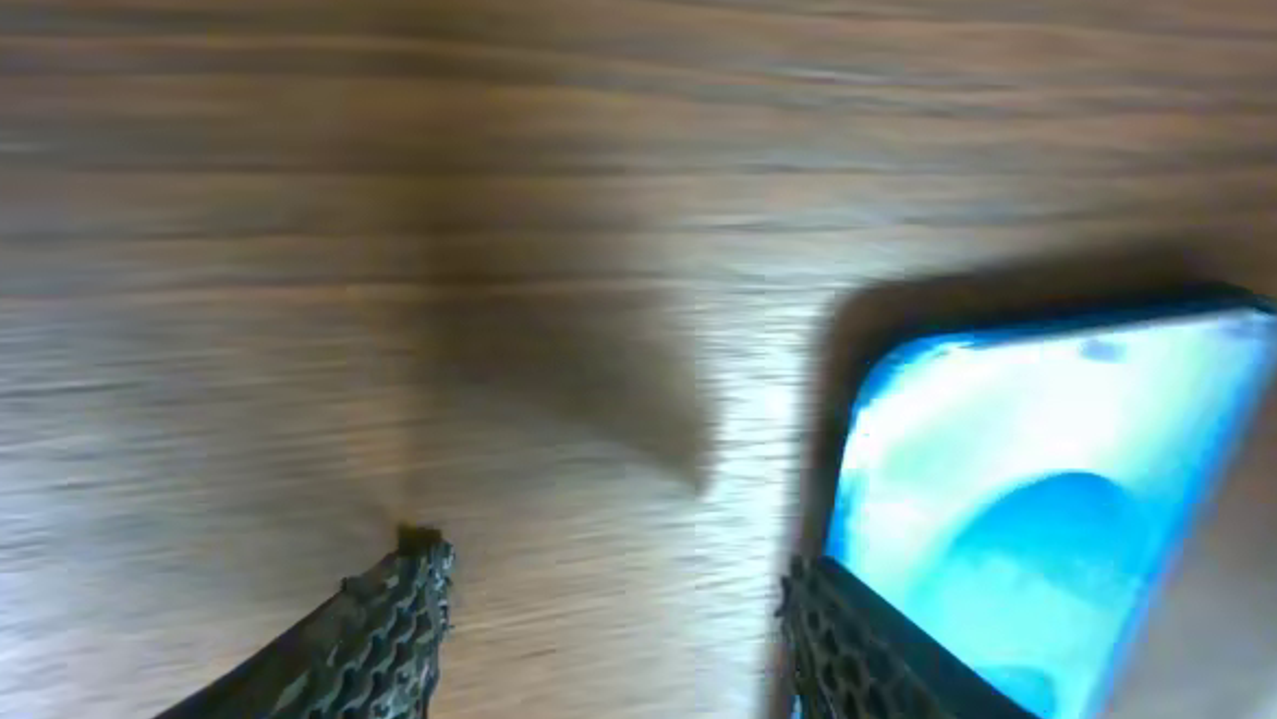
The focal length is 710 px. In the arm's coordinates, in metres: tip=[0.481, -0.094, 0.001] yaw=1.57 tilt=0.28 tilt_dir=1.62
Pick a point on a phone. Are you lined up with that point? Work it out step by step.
Phone: at (1040, 523)
Where the gripper would land: (601, 542)
Error right in the image: about 0.073 m
Error up in the image: about -0.006 m, after correcting for the viewing angle (in raw pixels, the point is above the landing spot)
Image right, in the arm's axes = (cos(yaw), sin(yaw)) = (cos(1.57), sin(1.57)) = (0.001, 1.000)
Image up, in the arm's axes = (-sin(yaw), cos(yaw)) = (-1.000, 0.001)
Move = error right * image right + error up * image up = 0.073 * (0.001, 1.000) + (-0.006) * (-1.000, 0.001) = (0.006, 0.073) m
Goal = tip + move = (0.481, -0.094) + (0.006, 0.073) = (0.487, -0.021) m
Length of the move = sqrt(0.006^2 + 0.073^2) = 0.073 m
Lined up (within 0.02 m)? 0.073 >= 0.02, so no
